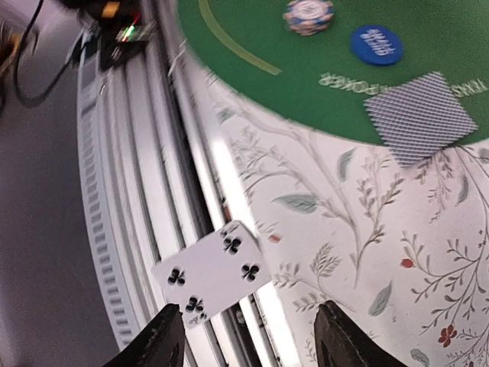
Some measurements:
Swiping the blue disc at column 377, row 46 toward the gripper: right or left, from the camera's view? -> Left
Is the blue disc at column 377, row 46 inside a full-height crop that spans from the image's left edge to the gripper? -> No
